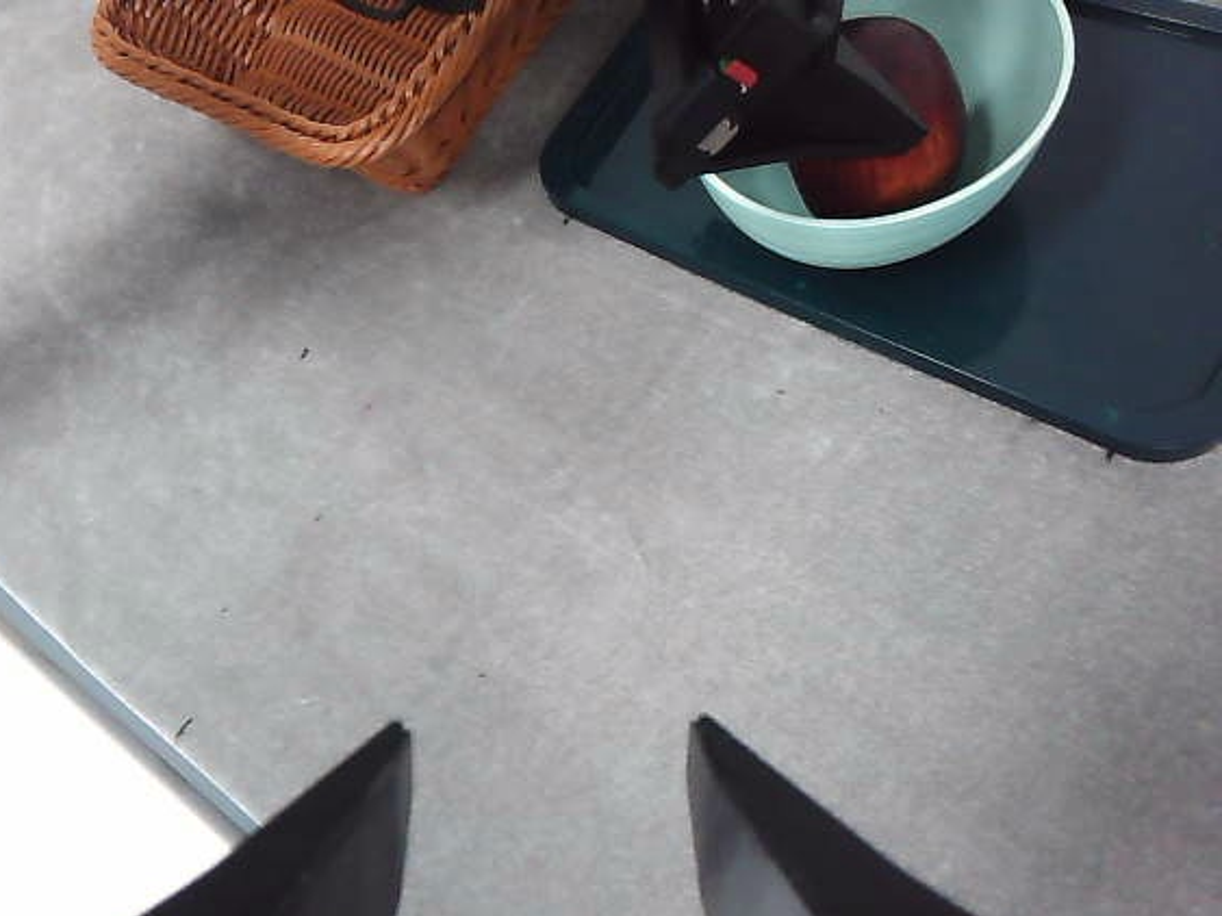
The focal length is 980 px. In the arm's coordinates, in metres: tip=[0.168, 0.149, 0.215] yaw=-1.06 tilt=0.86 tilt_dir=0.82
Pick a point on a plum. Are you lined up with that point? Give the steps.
Plum: pixel (936, 157)
Spot straight below the gripper: (762, 885)
Offset right in the picture ≈ 0.079 m
Offset up in the picture ≈ 0.208 m
Picture right, in the arm's axes = (cos(yaw), sin(yaw)) = (cos(-1.06), sin(-1.06)) = (0.489, -0.872)
Picture up, in the arm's axes = (-sin(yaw), cos(yaw)) = (0.872, 0.489)
Move = offset right · picture right + offset up · picture up = 0.079 · (0.489, -0.872) + 0.208 · (0.872, 0.489) = (0.220, 0.033) m
Target = tip + move = (0.168, 0.149) + (0.220, 0.033) = (0.388, 0.182) m
Length of the move = √(0.220² + 0.033²) = 0.222 m
Lined up (within 0.02 m)? 0.222 ≥ 0.02, so no
